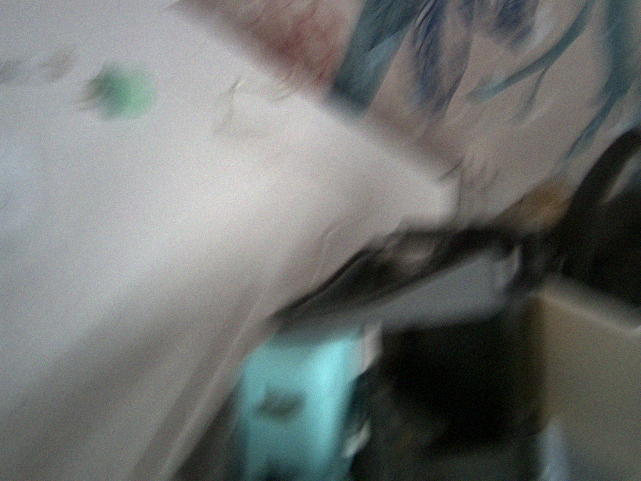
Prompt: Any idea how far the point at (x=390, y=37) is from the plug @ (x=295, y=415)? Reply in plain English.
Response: About 551 mm.

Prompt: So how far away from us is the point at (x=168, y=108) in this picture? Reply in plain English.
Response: Roughly 342 mm.

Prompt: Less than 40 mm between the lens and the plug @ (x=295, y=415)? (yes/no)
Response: No

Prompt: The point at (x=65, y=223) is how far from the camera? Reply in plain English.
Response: Estimated at 226 mm.

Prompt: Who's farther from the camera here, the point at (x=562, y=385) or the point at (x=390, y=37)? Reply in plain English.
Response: I'd go with the point at (x=390, y=37).

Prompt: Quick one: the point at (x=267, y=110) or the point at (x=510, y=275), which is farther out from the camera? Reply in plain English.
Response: The point at (x=267, y=110) sits farther back.

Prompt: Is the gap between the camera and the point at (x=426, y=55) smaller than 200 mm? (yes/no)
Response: No

